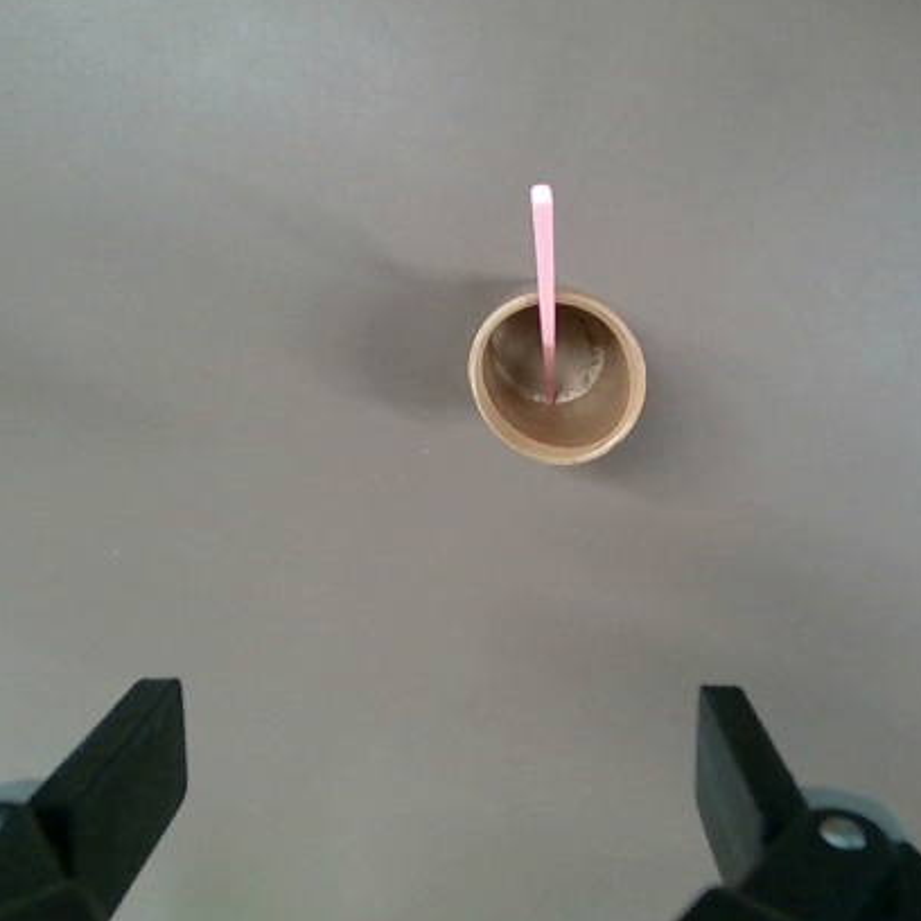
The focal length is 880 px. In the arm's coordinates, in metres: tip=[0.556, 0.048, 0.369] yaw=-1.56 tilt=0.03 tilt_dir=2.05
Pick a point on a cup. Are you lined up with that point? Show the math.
Cup: pixel (574, 430)
Going straight down, the gripper lands at: (498, 406)
Error right in the picture ≈ 0.041 m
Error up in the picture ≈ -0.002 m
Picture right, in the arm's axes = (cos(yaw), sin(yaw)) = (cos(-1.56), sin(-1.56)) = (0.011, -1.000)
Picture up, in the arm's axes = (-sin(yaw), cos(yaw)) = (1.000, 0.011)
Move = error right * picture right + error up * picture up = 0.041 * (0.011, -1.000) + (-0.002) * (1.000, 0.011) = (-0.002, -0.041) m
Goal = tip + move = (0.556, 0.048) + (-0.002, -0.041) = (0.554, 0.007) m
Distance to move = sqrt((-0.002)^2 + (-0.041)^2) = 0.041 m
Lined up (within 0.02 m)? 0.041 >= 0.02, so no
